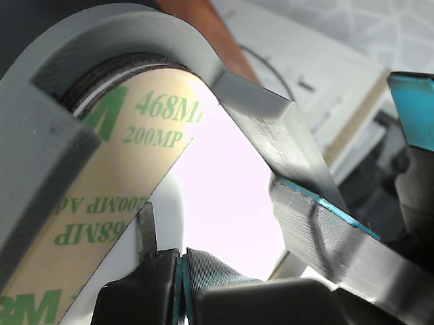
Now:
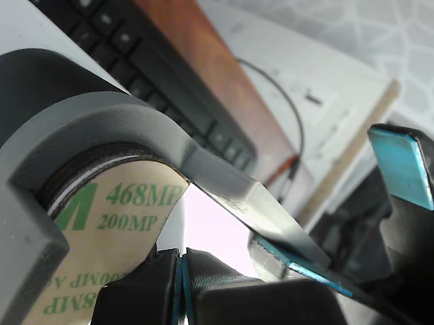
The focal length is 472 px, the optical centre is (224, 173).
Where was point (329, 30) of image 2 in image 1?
[322, 18]
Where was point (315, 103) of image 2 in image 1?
[308, 89]
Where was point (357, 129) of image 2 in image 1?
[349, 116]
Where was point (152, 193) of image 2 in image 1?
[182, 108]
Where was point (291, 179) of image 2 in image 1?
hidden
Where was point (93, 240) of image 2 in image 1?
[117, 156]
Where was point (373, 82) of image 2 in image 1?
[366, 70]
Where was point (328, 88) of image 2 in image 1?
[321, 75]
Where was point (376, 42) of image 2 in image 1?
[369, 32]
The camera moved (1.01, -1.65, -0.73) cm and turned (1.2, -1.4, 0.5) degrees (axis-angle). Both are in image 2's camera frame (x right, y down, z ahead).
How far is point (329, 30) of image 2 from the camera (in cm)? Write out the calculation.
In image 1: (322, 18)
Lens distortion: too large to triangulate
Depth ≈ 203.3 cm
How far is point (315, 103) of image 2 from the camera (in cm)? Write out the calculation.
In image 1: (308, 89)
Lens distortion: small
With the camera's turn undone = (308, 89) rotated by (-1.2, 1.4, -0.5) degrees = (319, 98)
Shift in y = 98 - 103 = -5 px, too small to triangulate
Depth ≈ 166.2 cm
